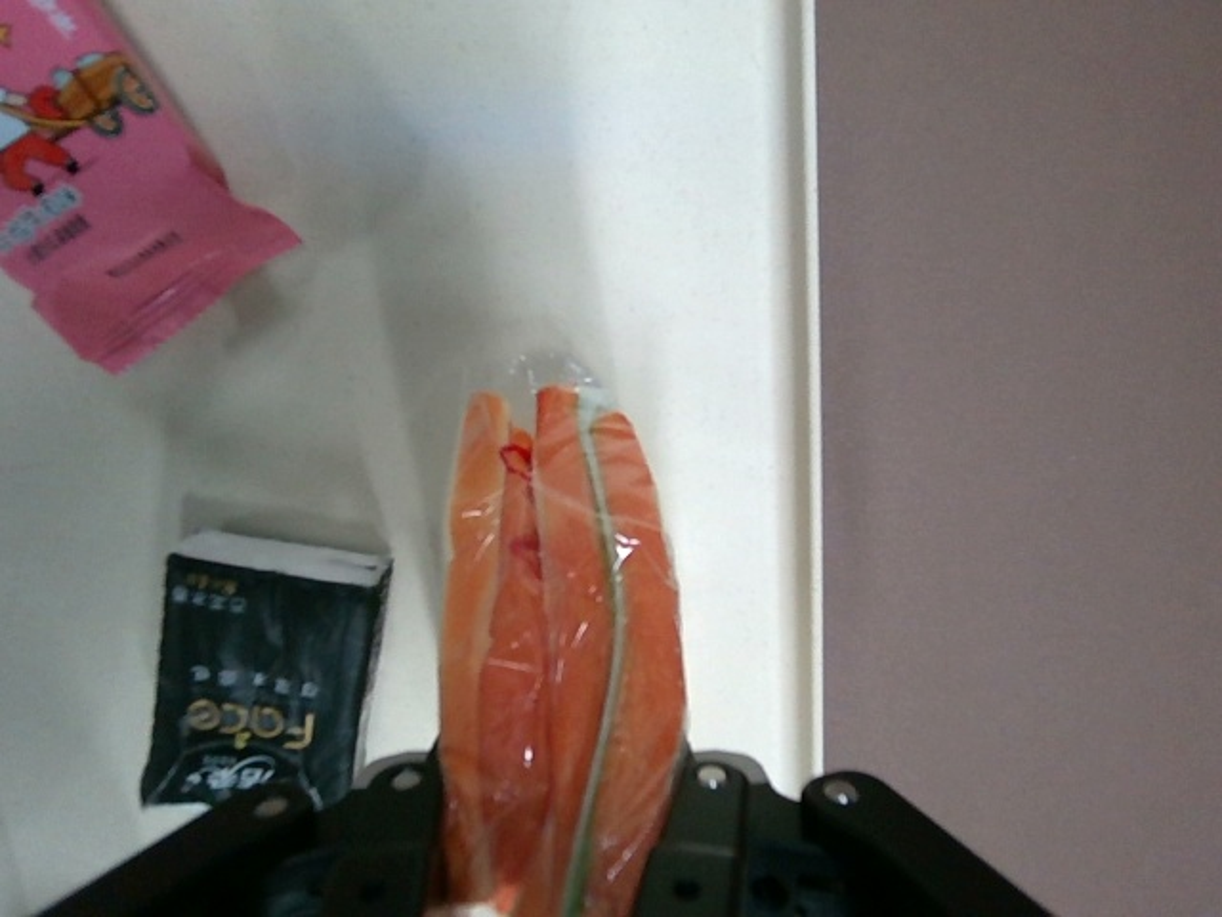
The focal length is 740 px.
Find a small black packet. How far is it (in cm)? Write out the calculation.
Pixel: (273, 621)
Edge pixels: (159, 665), (369, 689)
Size in pixels = √((369 - 159)² + (689 - 665)²) = 211 px
True size ≈ 5.2 cm
Distance from the camera = focal length × true size / size in pixels = 740 × 5.2 / 211 = 18.2 cm
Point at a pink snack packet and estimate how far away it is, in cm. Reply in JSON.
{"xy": [125, 230], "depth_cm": 15.8}
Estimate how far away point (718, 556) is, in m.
0.223
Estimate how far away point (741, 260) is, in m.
0.205
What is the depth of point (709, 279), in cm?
20.5
